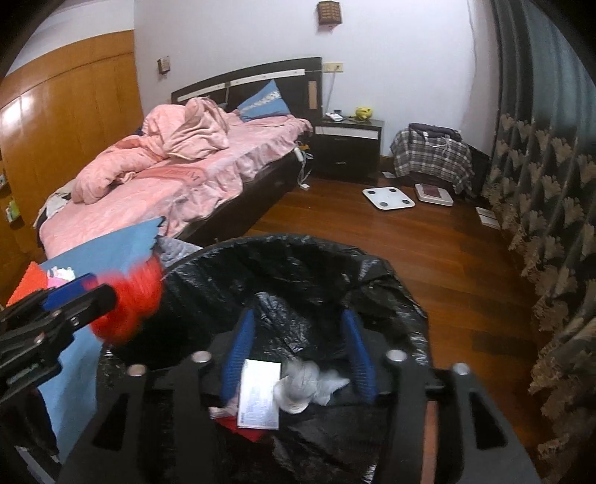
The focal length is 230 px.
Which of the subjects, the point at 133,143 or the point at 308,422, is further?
the point at 133,143

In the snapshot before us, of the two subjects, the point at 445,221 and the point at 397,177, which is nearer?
the point at 445,221

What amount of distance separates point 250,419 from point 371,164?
65.19 inches

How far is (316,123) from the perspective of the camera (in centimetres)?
150.8

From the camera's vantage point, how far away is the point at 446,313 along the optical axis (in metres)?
0.76

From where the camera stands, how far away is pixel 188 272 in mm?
290

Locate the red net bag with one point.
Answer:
[129,309]

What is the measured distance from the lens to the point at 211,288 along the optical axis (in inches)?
12.05

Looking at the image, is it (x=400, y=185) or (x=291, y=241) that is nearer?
(x=291, y=241)

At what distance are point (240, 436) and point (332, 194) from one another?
1.51m

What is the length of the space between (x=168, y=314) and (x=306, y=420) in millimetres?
226

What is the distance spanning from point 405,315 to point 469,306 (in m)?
0.88

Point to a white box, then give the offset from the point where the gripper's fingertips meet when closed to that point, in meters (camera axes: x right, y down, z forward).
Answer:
(259, 395), offset (-0.054, 0.157, 0.139)

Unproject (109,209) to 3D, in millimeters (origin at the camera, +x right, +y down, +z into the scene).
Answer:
(-745, -177, 666)

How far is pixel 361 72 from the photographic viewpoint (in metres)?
1.37

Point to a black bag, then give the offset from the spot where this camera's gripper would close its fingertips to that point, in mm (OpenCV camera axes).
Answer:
(298,245), offset (0, -47, 165)

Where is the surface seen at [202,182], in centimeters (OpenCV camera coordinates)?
(-40.9, -31.0, 89.1)

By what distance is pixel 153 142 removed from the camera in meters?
1.01

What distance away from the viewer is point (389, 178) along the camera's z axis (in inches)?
66.94

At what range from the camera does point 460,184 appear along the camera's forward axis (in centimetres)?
134.8
